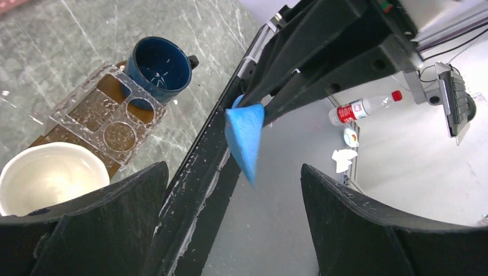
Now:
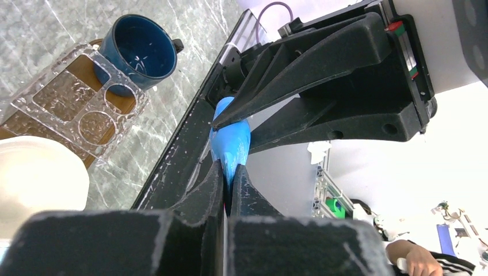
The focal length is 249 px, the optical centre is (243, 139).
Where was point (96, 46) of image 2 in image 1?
[123, 67]
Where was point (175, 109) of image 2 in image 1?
[195, 120]
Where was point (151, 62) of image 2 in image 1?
[170, 78]
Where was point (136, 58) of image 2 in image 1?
[157, 74]
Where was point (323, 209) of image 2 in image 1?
hidden
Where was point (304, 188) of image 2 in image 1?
hidden
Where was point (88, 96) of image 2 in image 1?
[114, 110]
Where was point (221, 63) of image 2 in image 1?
[239, 76]
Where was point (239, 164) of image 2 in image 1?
moved
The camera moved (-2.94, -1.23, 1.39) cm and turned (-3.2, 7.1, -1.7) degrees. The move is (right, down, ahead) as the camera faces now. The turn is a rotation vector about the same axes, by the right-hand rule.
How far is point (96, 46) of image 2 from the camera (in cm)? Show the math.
Same point in image 1: (123, 67)
Lens distortion: small
With the camera's turn undone = (123, 67) rotated by (3.2, -7.1, 1.7) degrees = (82, 41)
Disparity in x = 82 - 96 = -14 px
Pixels from centre = 82 - 243 = -161 px
Depth = (focal length · move right - pixels from centre · move ahead) / disparity = (249 · (-2.94) - (-161) · 1.39) / (-14) = (-732.06 - (-223.79)) / (-14) = -508.27 / (-14) = 36.3 cm
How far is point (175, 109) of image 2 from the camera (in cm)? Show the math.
Same point in image 1: (195, 120)
Lens distortion: small
With the camera's turn undone = (195, 120) rotated by (3.2, -7.1, 1.7) degrees = (162, 103)
Disparity in x = 162 - 175 = -13 px
Pixels from centre = 162 - 243 = -81 px
Depth = (focal length · move right - pixels from centre · move ahead) / disparity = (249 · (-2.94) - (-81) · 1.39) / (-13) = (-732.06 - (-112.59)) / (-13) = -619.47 / (-13) = 47.7 cm
